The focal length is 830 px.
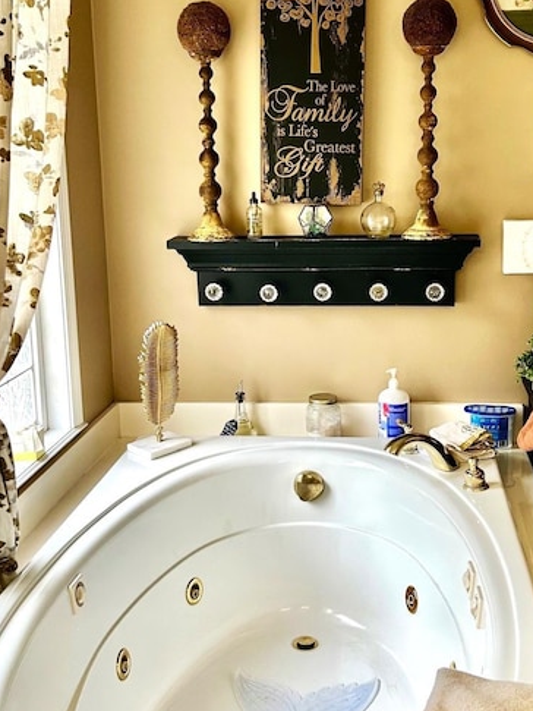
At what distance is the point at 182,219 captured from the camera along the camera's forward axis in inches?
104

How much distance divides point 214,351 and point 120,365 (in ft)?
1.06

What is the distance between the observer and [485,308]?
2.55m

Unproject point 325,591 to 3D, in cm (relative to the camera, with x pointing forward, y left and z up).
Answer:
(243, -17, -68)

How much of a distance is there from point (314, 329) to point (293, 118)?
0.66 m

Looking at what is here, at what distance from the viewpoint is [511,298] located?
2530 mm

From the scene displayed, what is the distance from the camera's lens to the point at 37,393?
7.88 feet

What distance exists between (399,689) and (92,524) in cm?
84

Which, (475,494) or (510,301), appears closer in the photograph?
(475,494)

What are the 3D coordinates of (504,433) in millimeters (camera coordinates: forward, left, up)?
(2487, -716, -233)

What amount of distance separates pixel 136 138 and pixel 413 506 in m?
1.40

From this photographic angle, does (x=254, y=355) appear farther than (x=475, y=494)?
Yes

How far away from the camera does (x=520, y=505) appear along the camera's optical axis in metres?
2.11

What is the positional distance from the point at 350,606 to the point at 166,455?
67 cm

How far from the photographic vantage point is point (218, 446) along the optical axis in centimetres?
245

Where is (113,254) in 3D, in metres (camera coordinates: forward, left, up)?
(2.70, 0.49, 0.33)

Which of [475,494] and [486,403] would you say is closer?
[475,494]

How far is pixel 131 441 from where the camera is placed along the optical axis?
8.83ft

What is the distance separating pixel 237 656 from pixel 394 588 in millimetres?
452

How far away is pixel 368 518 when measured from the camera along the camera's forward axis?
2345 mm

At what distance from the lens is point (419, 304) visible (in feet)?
8.34
